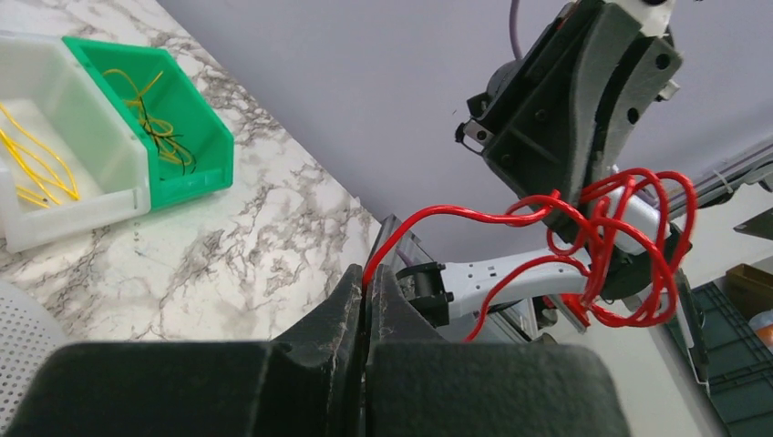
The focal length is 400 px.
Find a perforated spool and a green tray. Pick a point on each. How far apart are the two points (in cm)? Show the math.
Perforated spool: pixel (33, 336), depth ~ 25.5 cm
Green tray: pixel (175, 104), depth ~ 49.6 cm
Gap in the image plane ~ 22.8 cm
Depth gap = 49.6 - 25.5 = 24.1 cm
Straight-line distance = sqrt(gap in the image plane**2 + depth gap**2) = sqrt(22.8**2 + 24.1**2) = 33.2 cm
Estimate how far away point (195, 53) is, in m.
0.663
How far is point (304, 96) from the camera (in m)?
0.744
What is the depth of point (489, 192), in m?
0.776
